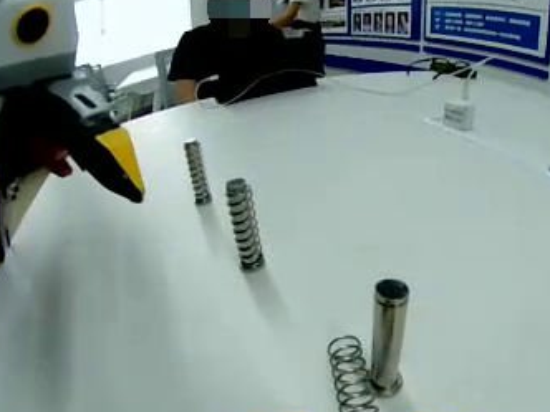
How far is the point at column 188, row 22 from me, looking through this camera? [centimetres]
408 cm

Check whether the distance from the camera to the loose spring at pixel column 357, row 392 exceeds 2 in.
Yes

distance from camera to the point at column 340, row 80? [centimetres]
83 cm

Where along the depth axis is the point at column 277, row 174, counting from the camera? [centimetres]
34 cm

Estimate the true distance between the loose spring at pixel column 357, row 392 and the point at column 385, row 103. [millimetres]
537 mm

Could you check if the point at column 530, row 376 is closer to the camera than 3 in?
No

